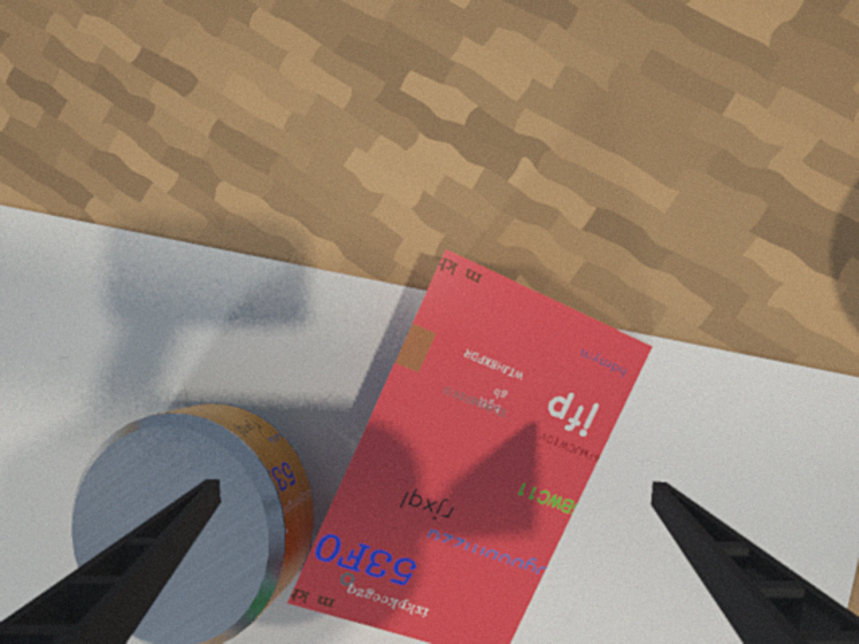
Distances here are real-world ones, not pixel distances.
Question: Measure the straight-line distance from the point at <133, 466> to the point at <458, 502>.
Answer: about 11.6cm

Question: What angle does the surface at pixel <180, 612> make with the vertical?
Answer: about 90 deg

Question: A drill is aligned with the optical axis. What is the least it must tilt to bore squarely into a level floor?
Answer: about 11 deg

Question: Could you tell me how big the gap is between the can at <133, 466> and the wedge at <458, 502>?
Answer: about 0.7cm

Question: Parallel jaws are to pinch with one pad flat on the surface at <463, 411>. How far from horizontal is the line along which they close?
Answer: about 66 deg

